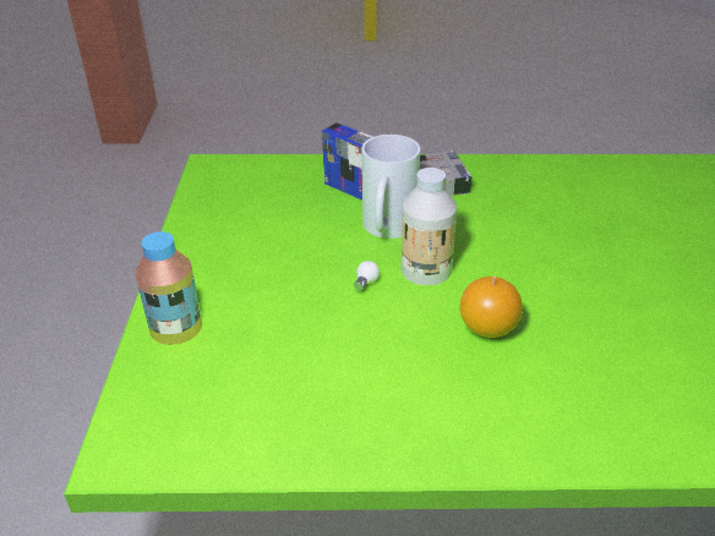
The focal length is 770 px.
distance between the mug at <387, 181> and the bulb at <366, 274>: 0.110 m.
depth to the spot at pixel <659, 300>: 0.831 m.
farther of the spot at pixel <323, 212> and the bulb at <366, 274>: The spot at pixel <323, 212>.
